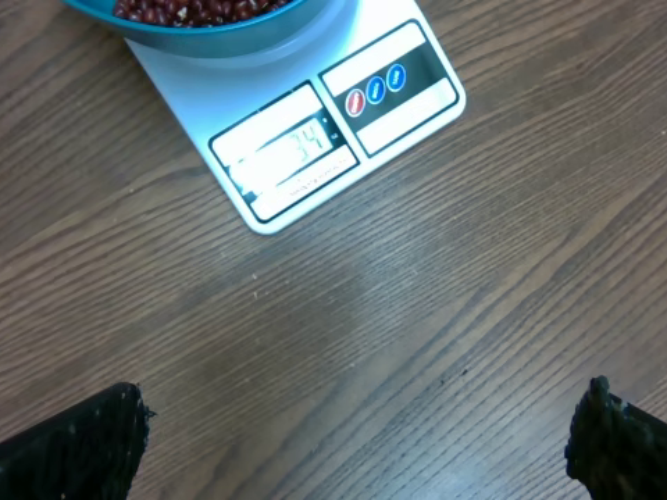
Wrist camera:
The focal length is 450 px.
<question>The blue bowl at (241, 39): still ahead of the fingertips after they advance 20cm in the direction they face? Answer yes or no.</question>
<answer>No.</answer>
<question>Which way, up or down in the wrist camera picture, should the jaws move so they point straight at the white scale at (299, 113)?</question>
<answer>Up.</answer>
<question>How far is the blue bowl displaced sideways from the gripper fingers? Round it.</question>
<answer>Left by 6cm.</answer>
<question>Along the direction of approach, how far does the white scale lie ahead of the tips? Round it.</question>
<answer>19cm.</answer>
<question>What is the lateral distance, with direction, from the gripper tips to the white scale? Round it.</question>
<answer>Left by 4cm.</answer>
